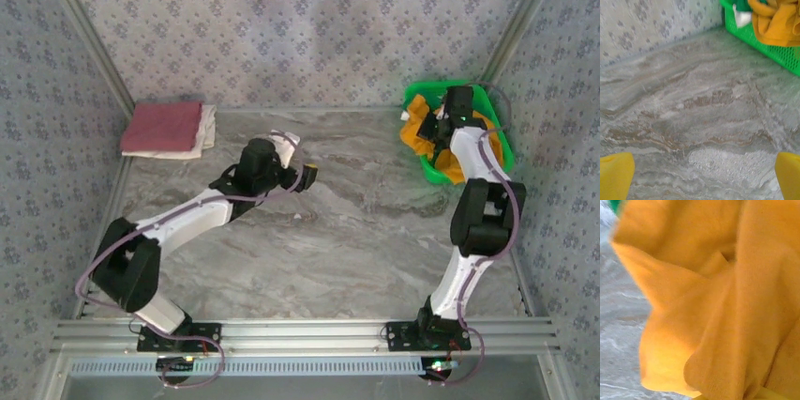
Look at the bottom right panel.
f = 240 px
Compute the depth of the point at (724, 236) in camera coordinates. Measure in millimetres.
144 mm, roughly.

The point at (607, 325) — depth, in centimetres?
Looks like 30.3 cm.

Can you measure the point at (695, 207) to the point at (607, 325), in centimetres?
Straight line: 21.0 cm.

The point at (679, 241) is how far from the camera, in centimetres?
14.4 cm or so.

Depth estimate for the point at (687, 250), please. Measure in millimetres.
The camera is 143 mm from the point at (687, 250).

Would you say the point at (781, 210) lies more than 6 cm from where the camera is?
yes

